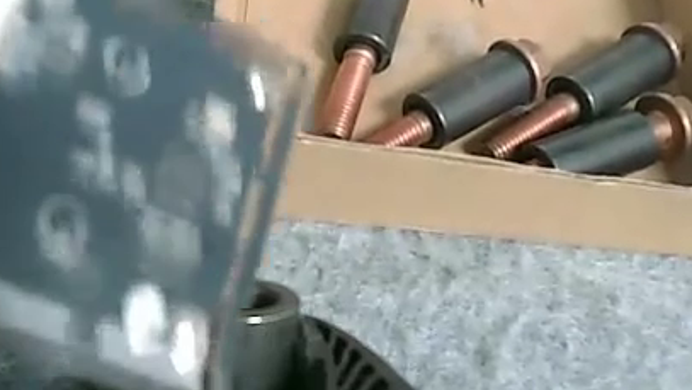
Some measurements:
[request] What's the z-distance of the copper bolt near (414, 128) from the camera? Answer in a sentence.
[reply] It's roughly 8.3 inches from the lens.
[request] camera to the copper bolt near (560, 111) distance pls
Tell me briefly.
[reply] About 8.7 inches.
